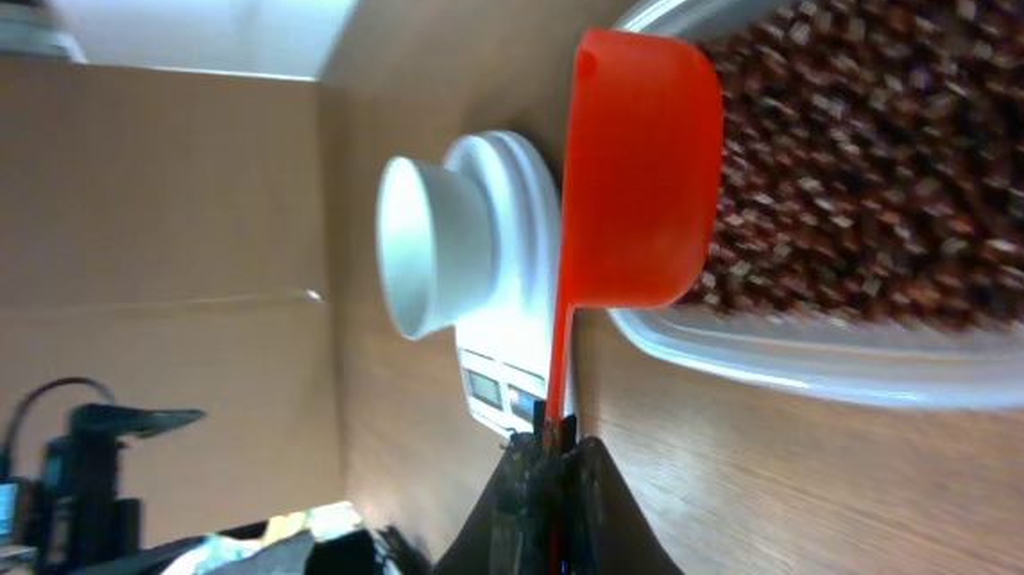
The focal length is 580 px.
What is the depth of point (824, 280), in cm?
17.2
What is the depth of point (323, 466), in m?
1.117
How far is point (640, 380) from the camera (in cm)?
31.8
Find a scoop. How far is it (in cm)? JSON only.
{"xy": [647, 111], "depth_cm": 9.9}
